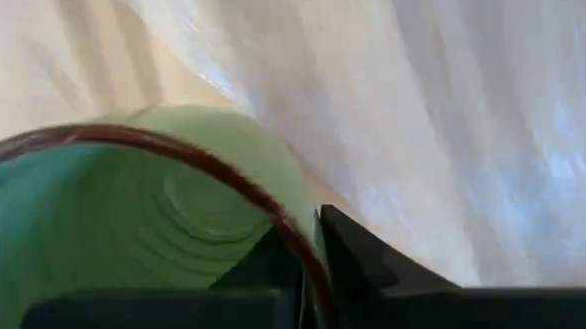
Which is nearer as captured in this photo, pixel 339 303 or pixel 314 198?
pixel 339 303

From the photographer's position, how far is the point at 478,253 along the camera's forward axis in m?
0.201

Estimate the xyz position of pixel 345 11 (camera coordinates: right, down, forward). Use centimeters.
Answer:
(3.0, -8.7, 18.6)

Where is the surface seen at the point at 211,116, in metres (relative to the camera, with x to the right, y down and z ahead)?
(-0.049, -0.029, 0.195)

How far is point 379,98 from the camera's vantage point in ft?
0.629

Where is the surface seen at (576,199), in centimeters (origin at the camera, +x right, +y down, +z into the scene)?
(16.7, 2.1, 19.4)

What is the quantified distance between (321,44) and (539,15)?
0.121m

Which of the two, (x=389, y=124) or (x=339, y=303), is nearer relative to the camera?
(x=339, y=303)

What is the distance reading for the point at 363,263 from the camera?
6.6 cm

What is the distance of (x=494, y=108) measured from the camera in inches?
7.46

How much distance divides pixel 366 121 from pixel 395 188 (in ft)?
0.145

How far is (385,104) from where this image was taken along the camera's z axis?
0.192 meters

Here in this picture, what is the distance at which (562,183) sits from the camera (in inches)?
7.60

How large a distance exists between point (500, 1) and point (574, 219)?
0.442 feet

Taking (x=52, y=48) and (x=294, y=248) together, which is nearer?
(x=294, y=248)

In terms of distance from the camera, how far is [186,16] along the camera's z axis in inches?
7.48

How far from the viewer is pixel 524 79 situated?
187 mm

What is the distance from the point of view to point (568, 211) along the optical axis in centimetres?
19.5

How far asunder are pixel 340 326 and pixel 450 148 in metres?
0.149

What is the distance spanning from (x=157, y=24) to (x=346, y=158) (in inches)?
5.43

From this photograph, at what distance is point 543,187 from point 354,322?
7.29 inches
